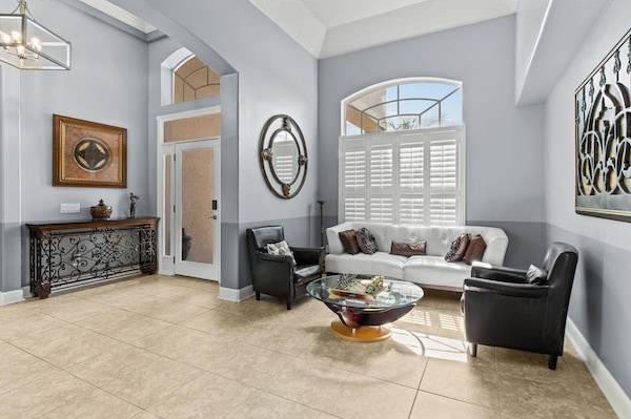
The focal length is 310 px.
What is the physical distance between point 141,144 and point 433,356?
5699 mm

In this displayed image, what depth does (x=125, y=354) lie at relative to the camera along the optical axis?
2.63 meters

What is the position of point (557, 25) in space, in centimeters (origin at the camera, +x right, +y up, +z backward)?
(184, 140, -231)

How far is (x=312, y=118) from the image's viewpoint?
220 inches

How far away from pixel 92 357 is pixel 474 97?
5454 mm

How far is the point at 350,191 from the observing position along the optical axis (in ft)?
17.8

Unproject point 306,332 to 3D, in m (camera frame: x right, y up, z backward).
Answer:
(-0.09, -1.21, -3.05)

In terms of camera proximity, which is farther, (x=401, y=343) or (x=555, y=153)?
(x=555, y=153)

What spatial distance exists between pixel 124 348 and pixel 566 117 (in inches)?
187

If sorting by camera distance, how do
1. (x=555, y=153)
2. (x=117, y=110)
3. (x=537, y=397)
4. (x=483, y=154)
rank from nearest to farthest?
(x=537, y=397), (x=555, y=153), (x=483, y=154), (x=117, y=110)

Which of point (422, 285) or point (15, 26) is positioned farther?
point (422, 285)

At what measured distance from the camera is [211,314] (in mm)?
3555

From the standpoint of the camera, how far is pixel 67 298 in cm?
416

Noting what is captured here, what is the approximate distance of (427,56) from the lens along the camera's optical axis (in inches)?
191

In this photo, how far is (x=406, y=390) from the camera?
2.11m

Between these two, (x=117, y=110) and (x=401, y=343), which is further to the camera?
(x=117, y=110)

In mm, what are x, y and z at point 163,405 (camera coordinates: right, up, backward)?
(-953, -1234, -1964)

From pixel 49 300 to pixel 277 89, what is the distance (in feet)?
13.7

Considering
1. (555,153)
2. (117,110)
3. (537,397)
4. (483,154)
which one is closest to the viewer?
(537,397)

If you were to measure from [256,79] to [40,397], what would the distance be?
3.84 metres

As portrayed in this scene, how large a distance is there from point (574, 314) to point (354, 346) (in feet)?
6.82

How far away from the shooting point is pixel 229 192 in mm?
4043

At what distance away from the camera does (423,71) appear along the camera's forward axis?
489 cm
